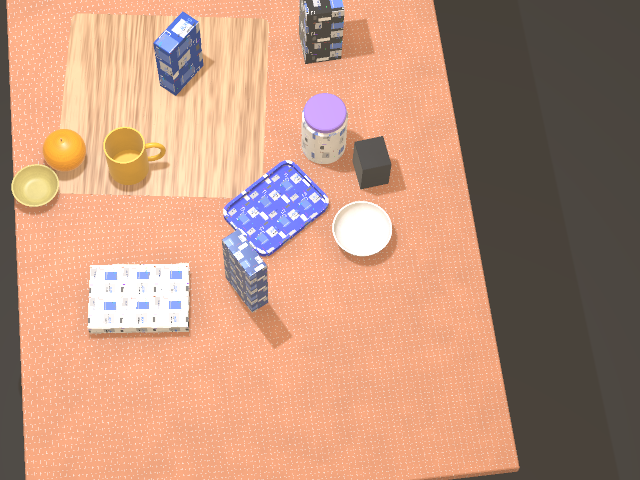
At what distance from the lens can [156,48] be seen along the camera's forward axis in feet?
8.705

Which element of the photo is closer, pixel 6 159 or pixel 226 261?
pixel 226 261

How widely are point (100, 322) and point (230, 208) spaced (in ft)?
1.109

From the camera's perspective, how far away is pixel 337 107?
2621 mm

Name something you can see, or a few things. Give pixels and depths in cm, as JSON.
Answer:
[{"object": "box", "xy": [371, 162], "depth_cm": 263.9}]

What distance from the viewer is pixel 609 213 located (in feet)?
11.759

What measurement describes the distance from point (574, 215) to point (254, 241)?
1211 mm

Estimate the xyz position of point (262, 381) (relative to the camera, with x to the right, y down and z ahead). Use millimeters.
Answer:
(-105, 259, 2548)

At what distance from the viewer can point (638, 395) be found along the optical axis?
338.9 centimetres

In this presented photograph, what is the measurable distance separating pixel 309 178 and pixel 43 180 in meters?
0.516

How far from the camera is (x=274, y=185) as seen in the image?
8.875ft

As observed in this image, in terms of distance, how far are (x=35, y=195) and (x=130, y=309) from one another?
0.314 metres

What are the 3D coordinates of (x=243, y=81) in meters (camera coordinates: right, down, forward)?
(-0.154, -0.319, 2.800)

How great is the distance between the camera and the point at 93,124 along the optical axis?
2.753 m

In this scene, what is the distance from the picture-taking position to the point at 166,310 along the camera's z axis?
2570mm

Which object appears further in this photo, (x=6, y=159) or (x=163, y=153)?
(x=6, y=159)

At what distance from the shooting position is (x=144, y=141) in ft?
8.647

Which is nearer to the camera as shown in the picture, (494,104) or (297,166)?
(297,166)
